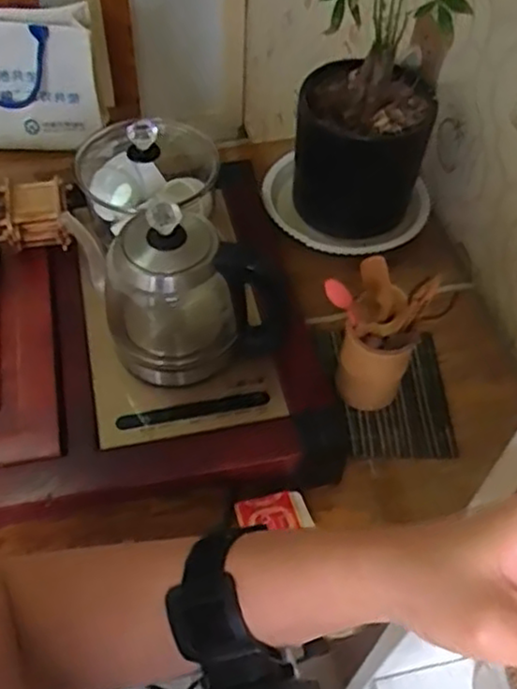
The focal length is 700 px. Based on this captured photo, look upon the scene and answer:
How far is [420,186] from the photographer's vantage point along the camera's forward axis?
3.306ft

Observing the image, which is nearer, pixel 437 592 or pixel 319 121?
pixel 437 592

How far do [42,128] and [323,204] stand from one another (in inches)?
30.37

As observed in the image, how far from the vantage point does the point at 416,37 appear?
3.380 ft

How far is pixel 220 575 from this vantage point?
0.322 metres

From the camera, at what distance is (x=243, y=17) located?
215.7 cm

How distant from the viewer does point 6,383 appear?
0.727 metres

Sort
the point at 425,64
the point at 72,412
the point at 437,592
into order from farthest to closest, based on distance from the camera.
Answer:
1. the point at 425,64
2. the point at 72,412
3. the point at 437,592

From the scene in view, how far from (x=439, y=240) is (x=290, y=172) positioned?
0.812ft

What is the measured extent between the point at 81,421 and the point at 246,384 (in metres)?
0.176

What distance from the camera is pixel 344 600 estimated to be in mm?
304

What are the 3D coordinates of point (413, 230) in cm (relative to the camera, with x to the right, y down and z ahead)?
(21.6, -15.8, 98.8)

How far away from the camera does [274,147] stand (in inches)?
43.38

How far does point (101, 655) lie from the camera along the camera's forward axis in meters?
0.333

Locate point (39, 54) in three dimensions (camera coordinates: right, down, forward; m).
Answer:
(-0.423, -0.559, 1.366)

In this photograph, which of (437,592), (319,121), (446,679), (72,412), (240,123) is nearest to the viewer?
(437,592)

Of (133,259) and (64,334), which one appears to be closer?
(133,259)

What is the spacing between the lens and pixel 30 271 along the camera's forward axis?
80.8cm

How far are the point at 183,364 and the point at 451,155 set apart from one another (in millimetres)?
527

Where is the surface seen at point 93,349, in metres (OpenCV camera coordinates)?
(-0.178, 0.006, 0.748)

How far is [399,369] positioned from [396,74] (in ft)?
1.408

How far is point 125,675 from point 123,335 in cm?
45.2

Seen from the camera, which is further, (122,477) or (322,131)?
(322,131)
